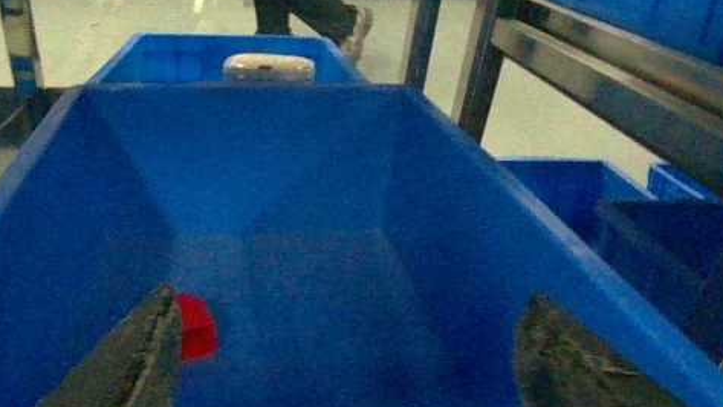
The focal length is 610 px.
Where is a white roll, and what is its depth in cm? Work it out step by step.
Position in the image: (268, 66)
Endpoints: (223, 66), (314, 68)
Apparent size = sqrt((314 - 223)^2 + (68 - 66)^2) = 91 px
Actual size ≈ 13.1 cm
Depth = focal length * actual size / apparent size = 610 * 13.1 / 91 = 87.8 cm
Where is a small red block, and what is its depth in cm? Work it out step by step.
Position in the image: (194, 326)
Endpoints: (195, 296), (200, 358)
Apparent size = sqrt((200 - 195)^2 + (358 - 296)^2) = 62 px
Actual size ≈ 5.1 cm
Depth = focal length * actual size / apparent size = 610 * 5.1 / 62 = 50.2 cm
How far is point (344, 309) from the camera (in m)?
0.572
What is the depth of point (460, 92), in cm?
107.1
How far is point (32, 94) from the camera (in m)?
1.024
